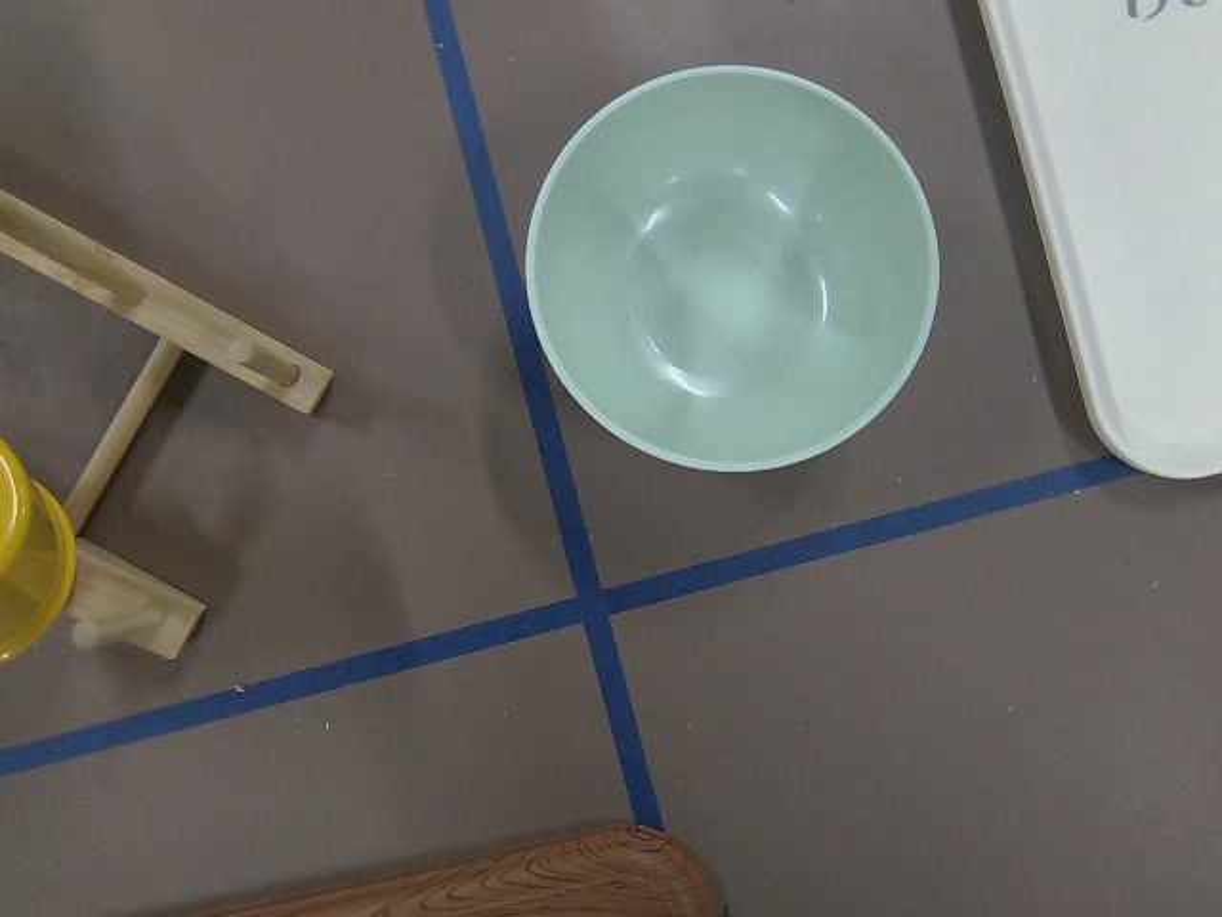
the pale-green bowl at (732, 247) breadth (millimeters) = 133
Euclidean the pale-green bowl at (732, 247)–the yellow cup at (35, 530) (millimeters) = 250
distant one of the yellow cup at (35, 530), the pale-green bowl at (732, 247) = pale-green bowl
